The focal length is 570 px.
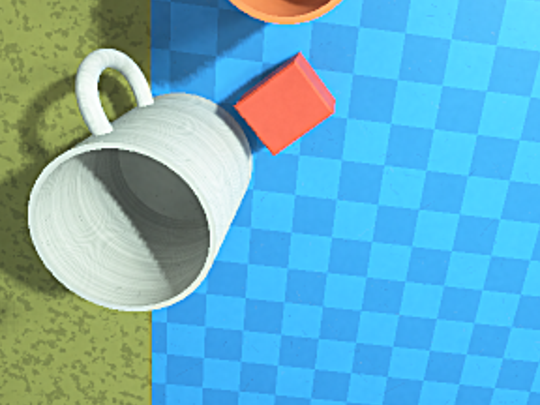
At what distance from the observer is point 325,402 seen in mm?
455

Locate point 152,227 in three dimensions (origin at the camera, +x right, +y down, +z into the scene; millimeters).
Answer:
(-74, 16, 386)

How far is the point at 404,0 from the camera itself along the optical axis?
1.105 feet

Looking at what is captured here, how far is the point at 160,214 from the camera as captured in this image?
0.40 metres

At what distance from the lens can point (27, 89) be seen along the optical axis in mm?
389

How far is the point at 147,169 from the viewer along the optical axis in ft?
1.29

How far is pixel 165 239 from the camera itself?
377mm

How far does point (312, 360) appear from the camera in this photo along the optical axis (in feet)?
1.45

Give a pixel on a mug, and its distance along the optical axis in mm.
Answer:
(134, 201), 396 mm

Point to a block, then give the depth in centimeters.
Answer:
(285, 104), 33.0 centimeters

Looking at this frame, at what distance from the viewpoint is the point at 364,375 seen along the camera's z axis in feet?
1.45
